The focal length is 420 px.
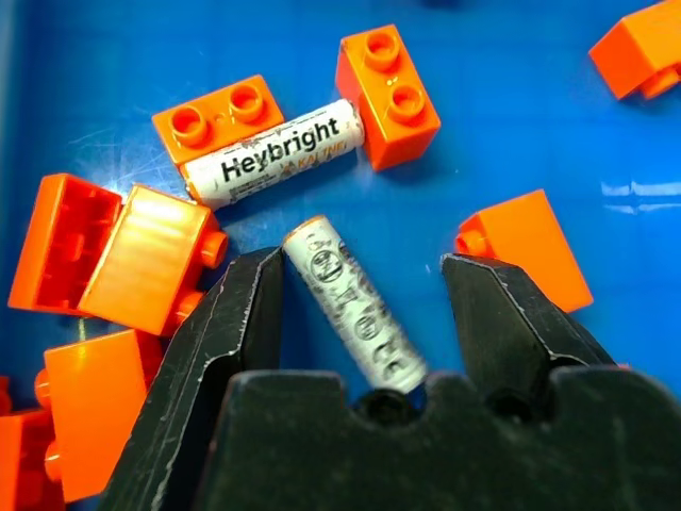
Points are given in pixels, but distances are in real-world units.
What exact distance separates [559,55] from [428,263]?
8.2cm

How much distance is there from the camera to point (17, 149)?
0.341 ft

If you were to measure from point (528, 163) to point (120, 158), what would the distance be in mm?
111

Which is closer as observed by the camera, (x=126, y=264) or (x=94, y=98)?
(x=126, y=264)

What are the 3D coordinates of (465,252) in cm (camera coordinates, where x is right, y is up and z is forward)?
(3.4, 0.1, 10.8)

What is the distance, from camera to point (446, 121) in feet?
0.394

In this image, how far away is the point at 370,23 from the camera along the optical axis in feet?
0.412

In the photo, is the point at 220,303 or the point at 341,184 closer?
the point at 220,303

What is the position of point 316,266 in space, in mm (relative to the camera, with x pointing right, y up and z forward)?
(-4, -3, 96)

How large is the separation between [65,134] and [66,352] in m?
0.058

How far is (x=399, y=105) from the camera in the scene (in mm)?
102

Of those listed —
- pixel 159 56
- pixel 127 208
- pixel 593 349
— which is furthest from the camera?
pixel 159 56

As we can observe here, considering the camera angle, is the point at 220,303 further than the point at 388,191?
No

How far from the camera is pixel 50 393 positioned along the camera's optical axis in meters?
0.080

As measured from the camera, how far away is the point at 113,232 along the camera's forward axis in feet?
0.290

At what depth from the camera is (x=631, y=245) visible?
0.117 m

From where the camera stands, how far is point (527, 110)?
124 mm

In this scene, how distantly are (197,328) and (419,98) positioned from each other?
0.071 meters

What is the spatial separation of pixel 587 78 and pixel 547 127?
0.94 inches

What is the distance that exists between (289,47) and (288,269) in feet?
0.214

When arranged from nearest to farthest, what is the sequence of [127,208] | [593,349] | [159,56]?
[593,349] → [127,208] → [159,56]

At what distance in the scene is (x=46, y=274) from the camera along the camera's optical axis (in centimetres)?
8.4

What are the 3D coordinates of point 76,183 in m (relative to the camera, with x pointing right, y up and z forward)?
(-0.056, 0.015, 0.090)
